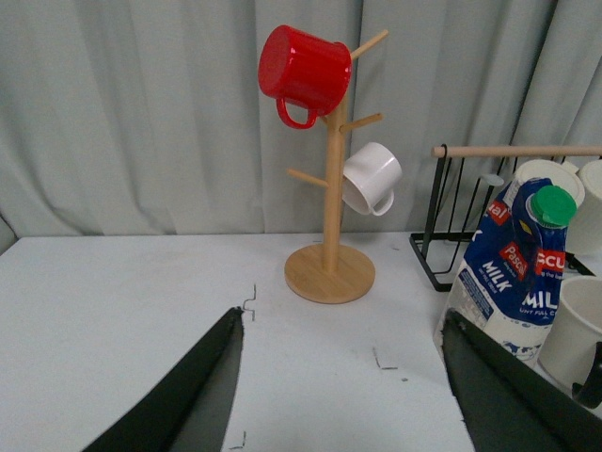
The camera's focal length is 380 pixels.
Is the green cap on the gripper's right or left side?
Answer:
Right
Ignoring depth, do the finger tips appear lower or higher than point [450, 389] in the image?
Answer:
Higher
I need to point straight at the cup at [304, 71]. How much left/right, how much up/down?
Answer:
Left by 0.5 cm and up by 2.6 cm
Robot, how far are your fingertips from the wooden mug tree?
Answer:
41.2 cm
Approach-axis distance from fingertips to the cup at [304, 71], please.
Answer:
28.9 cm
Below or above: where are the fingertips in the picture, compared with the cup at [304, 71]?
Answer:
Below
